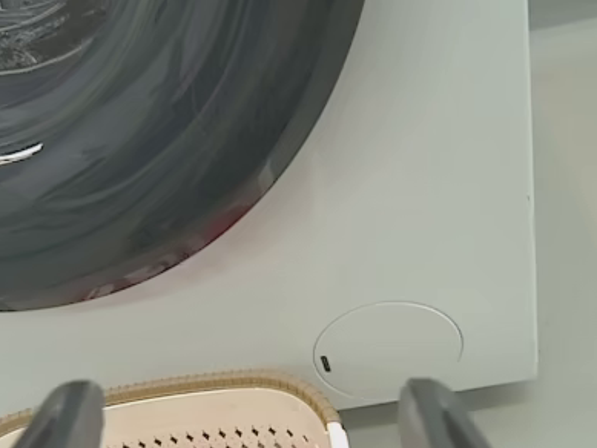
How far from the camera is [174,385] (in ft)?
1.638

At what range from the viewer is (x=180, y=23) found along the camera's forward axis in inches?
16.30

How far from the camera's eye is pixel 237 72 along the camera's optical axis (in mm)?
413

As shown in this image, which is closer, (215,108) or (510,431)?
(215,108)

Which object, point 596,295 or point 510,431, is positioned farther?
point 596,295

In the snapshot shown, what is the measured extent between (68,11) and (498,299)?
327mm

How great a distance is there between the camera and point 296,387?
0.462 meters

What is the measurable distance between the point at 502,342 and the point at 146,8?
1.085 ft

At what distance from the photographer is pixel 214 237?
1.546 ft

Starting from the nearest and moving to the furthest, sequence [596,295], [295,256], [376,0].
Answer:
[376,0] < [295,256] < [596,295]

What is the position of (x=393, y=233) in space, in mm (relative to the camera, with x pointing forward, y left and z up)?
(499, -62, -7)

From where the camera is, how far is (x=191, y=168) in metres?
0.434

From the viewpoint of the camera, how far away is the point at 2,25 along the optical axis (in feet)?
1.541

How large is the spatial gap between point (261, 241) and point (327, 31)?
14.7 centimetres

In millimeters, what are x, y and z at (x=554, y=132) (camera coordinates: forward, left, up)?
(906, -292, 100)

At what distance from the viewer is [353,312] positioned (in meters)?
0.532

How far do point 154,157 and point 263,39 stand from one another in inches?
3.48

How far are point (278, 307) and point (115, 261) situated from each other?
124mm

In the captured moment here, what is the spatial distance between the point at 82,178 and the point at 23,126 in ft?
0.150

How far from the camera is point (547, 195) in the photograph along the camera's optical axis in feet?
2.659

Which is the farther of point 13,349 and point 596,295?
point 596,295

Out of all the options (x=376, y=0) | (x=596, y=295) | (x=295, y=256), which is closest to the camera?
(x=376, y=0)

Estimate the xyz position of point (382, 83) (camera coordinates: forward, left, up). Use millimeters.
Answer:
(444, -47, 75)
